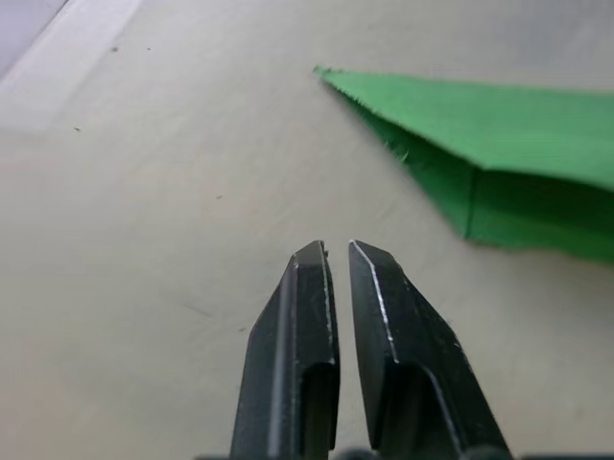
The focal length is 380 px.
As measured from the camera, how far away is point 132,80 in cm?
18.8

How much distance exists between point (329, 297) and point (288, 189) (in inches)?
3.13

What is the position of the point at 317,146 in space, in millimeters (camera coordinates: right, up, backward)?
(4, 33, -149)

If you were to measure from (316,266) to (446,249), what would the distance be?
0.200 ft

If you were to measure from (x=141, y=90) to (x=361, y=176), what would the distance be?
12.0 centimetres

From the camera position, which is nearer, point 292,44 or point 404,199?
point 404,199

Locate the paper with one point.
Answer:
(499,134)

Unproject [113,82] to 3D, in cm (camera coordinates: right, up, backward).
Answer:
(-9.8, 7.4, -19.0)

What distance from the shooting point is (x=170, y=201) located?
0.498ft

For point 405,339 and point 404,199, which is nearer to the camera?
point 405,339

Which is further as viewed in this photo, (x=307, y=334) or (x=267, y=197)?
(x=267, y=197)

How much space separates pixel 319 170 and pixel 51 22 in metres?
0.202

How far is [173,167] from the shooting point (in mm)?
159

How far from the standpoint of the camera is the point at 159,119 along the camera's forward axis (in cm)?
17.2

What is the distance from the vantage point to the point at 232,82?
17.5 cm

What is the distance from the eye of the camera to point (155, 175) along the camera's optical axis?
0.159 meters

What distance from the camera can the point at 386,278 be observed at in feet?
0.242

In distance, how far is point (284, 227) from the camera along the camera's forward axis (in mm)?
136
